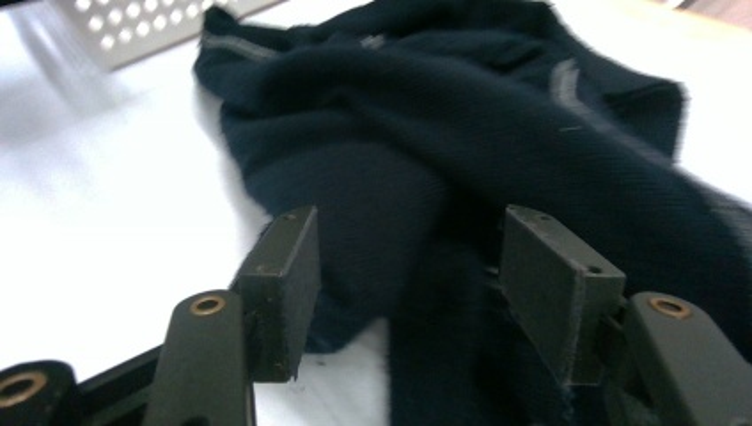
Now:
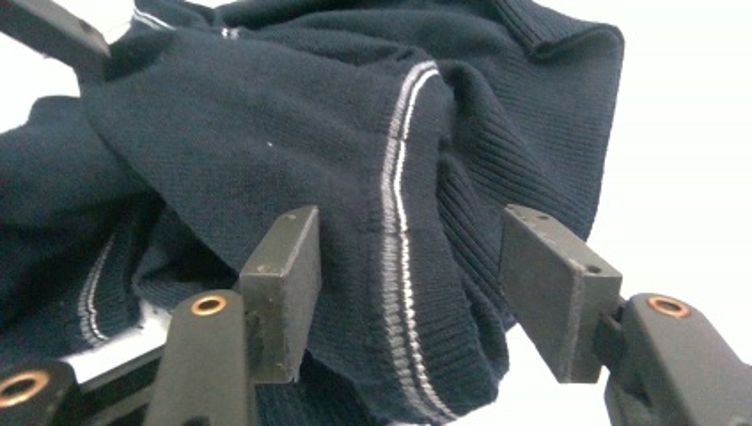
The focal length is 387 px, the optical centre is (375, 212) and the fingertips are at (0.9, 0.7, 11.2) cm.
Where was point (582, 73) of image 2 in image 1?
[644, 128]
